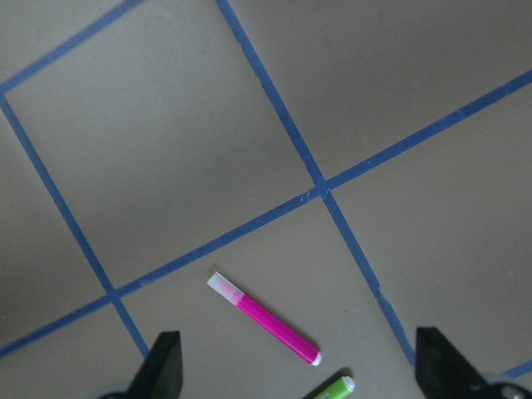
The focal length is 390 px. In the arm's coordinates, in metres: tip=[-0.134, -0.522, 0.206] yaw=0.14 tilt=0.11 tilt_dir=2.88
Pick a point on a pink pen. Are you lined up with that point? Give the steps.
Pink pen: at (219, 283)
Going straight down, the gripper lands at: (303, 244)
Offset right in the picture ≈ -0.084 m
Offset up in the picture ≈ -0.038 m
Picture right, in the arm's axes = (cos(yaw), sin(yaw)) = (cos(0.14), sin(0.14)) = (0.990, 0.140)
Picture up, in the arm's axes = (-sin(yaw), cos(yaw)) = (-0.140, 0.990)
Move = offset right × picture right + offset up × picture up = -0.084 × (0.990, 0.140) + (-0.038) × (-0.140, 0.990) = (-0.078, -0.049) m
Goal = tip + move = (-0.134, -0.522) + (-0.078, -0.049) = (-0.212, -0.571) m
Length of the move = √((-0.078)² + (-0.049)²) = 0.092 m
Lined up (within 0.02 m)? 0.092 ≥ 0.02, so no
